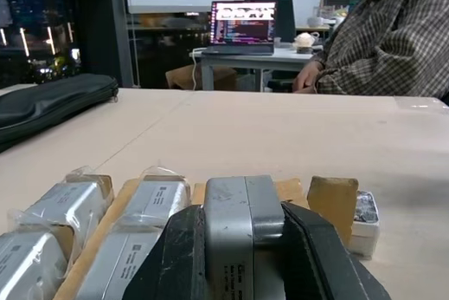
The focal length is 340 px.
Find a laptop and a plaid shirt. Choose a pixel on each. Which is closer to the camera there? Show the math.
Laptop: at (242, 25), depth ≈ 148.3 cm
Plaid shirt: at (407, 41), depth ≈ 67.0 cm
Compare the depths: 67.0 < 148.3
Closer to the camera: plaid shirt
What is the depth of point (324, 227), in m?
0.077
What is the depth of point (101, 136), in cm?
40.2
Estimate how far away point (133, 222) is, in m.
0.139
